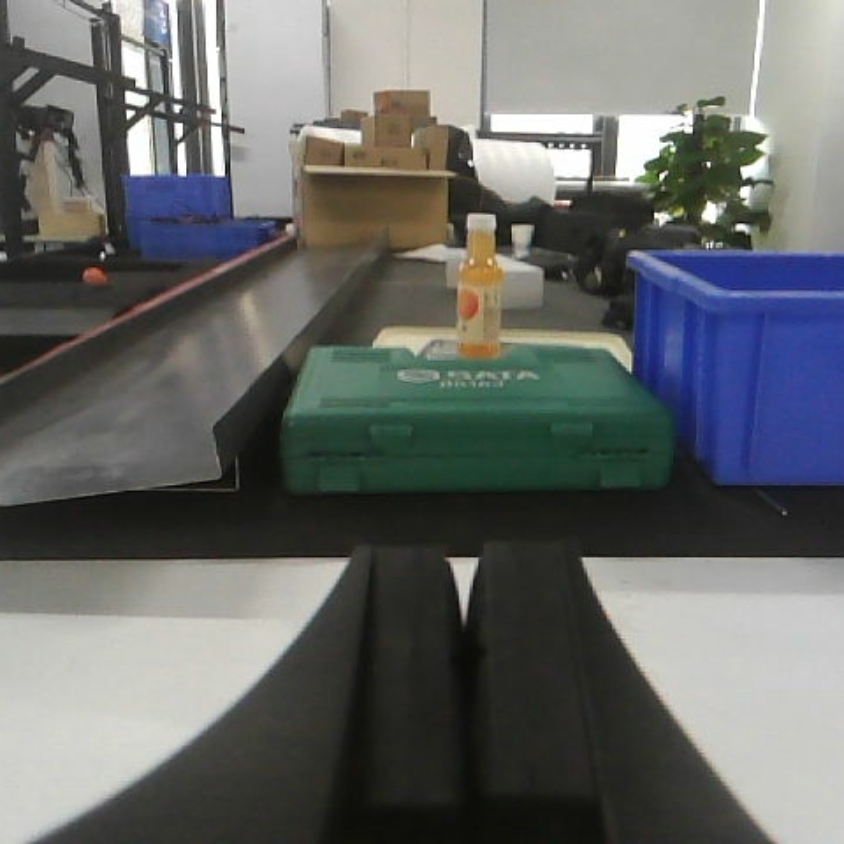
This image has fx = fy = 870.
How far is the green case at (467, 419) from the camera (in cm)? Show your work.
Actual size ≈ 33.1 cm
Edge pixels: (283, 419), (670, 419)
Size in the image = 670 - 283 = 387 px
Distance from the camera = focal length × actual size / size in the image = 870 × 33.1 / 387 = 74.4 cm
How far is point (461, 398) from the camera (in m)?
0.78
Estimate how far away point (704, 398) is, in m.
0.78
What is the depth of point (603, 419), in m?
0.75
